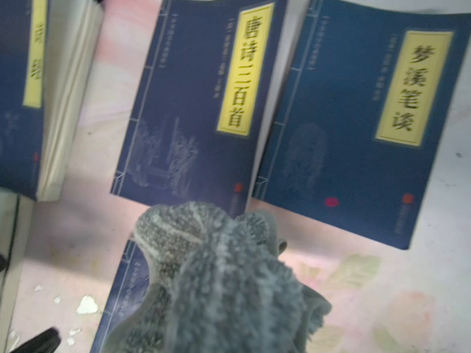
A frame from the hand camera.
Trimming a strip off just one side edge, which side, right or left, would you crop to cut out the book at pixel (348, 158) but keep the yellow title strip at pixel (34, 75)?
right
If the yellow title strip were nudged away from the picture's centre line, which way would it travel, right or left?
left
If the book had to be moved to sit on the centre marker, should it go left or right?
left
